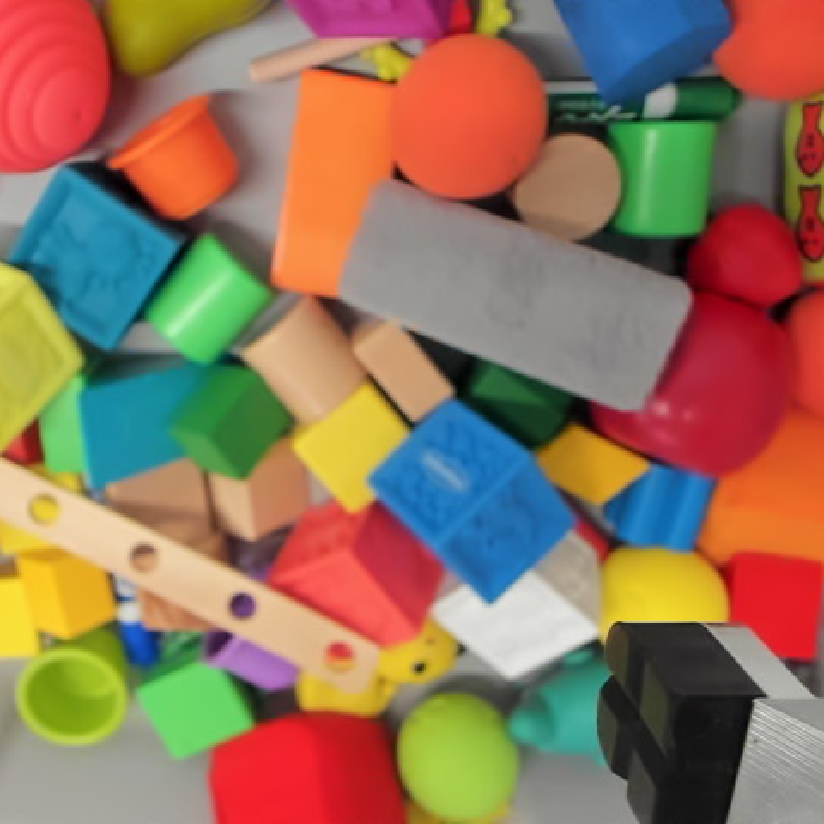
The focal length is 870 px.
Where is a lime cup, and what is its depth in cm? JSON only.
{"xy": [72, 694], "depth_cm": 46.6}
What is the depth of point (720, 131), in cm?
38.3
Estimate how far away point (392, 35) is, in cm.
34.2
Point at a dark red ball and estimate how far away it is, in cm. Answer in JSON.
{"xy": [708, 387], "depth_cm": 34.9}
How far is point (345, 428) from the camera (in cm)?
38.4
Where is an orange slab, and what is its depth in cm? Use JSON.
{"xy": [327, 181], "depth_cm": 37.2}
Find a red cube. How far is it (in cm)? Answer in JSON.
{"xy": [357, 569], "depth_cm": 37.5}
